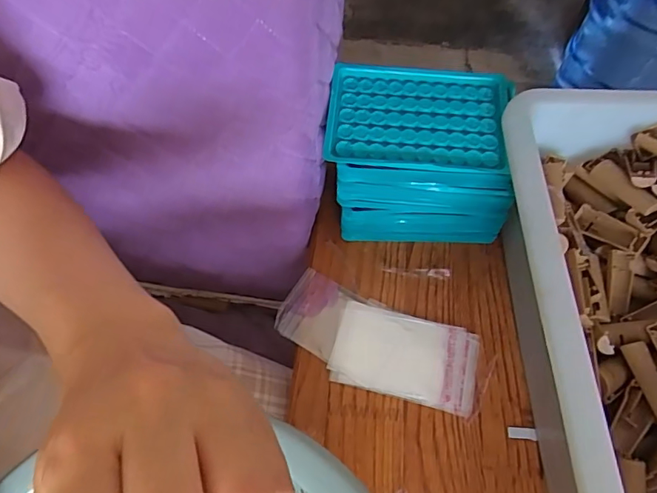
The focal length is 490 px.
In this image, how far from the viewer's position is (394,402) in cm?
36.2

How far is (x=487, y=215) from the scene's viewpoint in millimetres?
377

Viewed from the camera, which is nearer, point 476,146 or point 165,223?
point 476,146

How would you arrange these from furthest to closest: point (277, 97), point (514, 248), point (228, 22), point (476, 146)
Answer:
1. point (514, 248)
2. point (476, 146)
3. point (277, 97)
4. point (228, 22)

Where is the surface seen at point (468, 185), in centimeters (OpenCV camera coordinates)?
(9.9, -4.3, 34.7)

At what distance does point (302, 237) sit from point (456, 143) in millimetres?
152

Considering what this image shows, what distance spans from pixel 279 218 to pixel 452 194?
136mm

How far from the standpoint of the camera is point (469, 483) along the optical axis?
33.7 centimetres

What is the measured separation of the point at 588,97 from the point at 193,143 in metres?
0.277

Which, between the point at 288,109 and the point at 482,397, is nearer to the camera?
the point at 288,109

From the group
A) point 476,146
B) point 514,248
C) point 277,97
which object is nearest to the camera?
point 277,97

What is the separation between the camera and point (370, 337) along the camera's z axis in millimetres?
383

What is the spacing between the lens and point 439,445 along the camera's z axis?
347mm

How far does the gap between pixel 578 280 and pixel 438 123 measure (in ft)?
0.474

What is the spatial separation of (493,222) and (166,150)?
0.827 ft

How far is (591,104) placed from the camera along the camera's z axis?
34.1cm

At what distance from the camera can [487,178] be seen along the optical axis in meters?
0.338

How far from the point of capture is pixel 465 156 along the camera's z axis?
0.341 meters

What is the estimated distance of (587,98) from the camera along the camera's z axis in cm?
34.1

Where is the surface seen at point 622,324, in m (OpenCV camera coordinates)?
(0.193, 0.051, 0.324)

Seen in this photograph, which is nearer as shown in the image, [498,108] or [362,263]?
[498,108]

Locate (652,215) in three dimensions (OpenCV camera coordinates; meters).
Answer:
(0.218, -0.021, 0.331)

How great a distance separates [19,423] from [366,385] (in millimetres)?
231
